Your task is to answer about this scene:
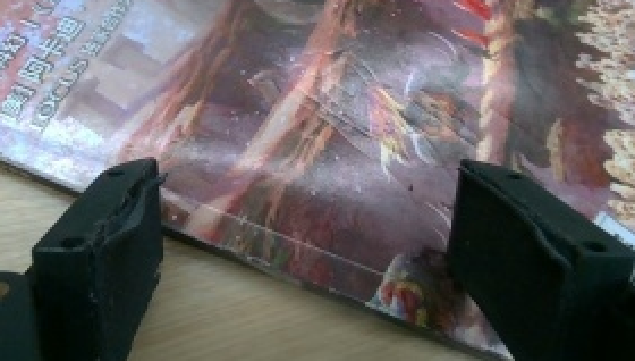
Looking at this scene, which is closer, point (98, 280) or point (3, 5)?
point (98, 280)

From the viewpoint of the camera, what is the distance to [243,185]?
0.122m

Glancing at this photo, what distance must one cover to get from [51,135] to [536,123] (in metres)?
0.133

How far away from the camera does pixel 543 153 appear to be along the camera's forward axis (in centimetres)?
14.3

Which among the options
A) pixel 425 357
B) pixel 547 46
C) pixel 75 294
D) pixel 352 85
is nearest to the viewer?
pixel 75 294

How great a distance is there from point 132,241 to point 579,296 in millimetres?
68

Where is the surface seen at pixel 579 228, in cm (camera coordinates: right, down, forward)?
(3.9, 0.7, 7.9)

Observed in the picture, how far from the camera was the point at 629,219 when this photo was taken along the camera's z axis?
133 millimetres

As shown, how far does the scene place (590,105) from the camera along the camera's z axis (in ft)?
0.509

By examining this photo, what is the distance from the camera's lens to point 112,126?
12.2cm

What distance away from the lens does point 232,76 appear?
140 mm

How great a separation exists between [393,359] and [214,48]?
10.0 centimetres

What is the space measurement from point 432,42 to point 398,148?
0.153ft

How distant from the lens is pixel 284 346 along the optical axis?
13.0 centimetres

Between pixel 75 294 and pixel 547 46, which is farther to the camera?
pixel 547 46

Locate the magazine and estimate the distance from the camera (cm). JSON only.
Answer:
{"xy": [416, 64], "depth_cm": 15.3}

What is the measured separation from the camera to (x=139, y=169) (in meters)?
0.088

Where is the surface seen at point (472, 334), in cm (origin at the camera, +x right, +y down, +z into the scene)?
(3.3, 3.3, 11.0)
